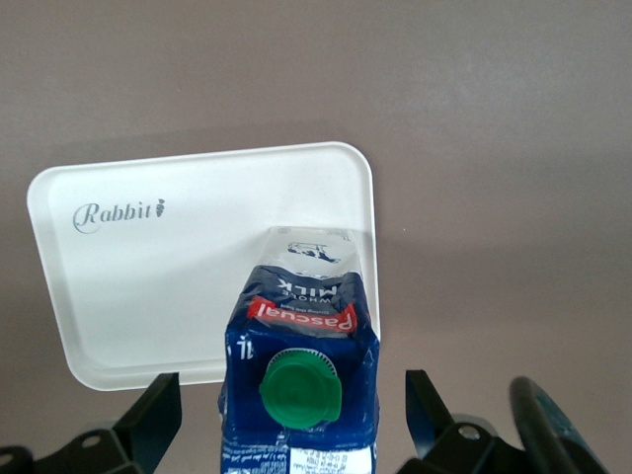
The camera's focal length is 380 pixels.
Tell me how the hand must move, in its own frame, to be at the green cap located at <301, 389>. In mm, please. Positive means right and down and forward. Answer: [4, 4, -3]
